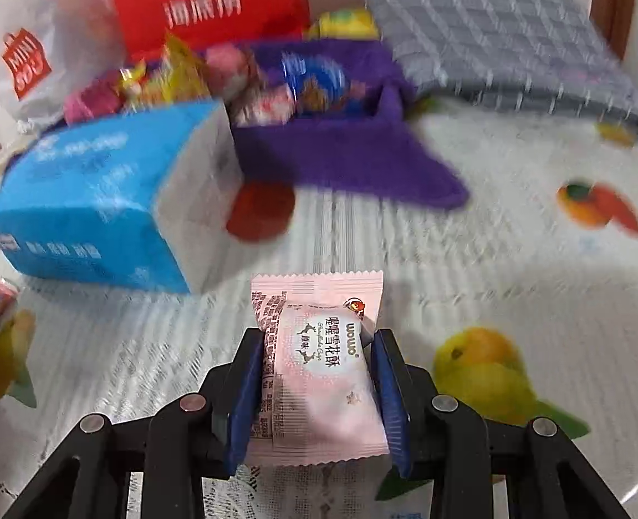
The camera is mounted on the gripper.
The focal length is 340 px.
<question>Say the depth of point (527,64). I need it in centimetres.</question>
<answer>The camera is 25.8 centimeters from point (527,64).</answer>
<question>Find the depth of point (267,297). I need it in centimetres.</question>
<answer>13.2 centimeters from the camera.</answer>
<question>What's the straight distance from point (573,198) over to the pink pastry packet at (321,373)? I need it in centimetres. Write 'unknown' for anything that's not in the picture.</question>
<answer>Approximately 19.6 centimeters.</answer>
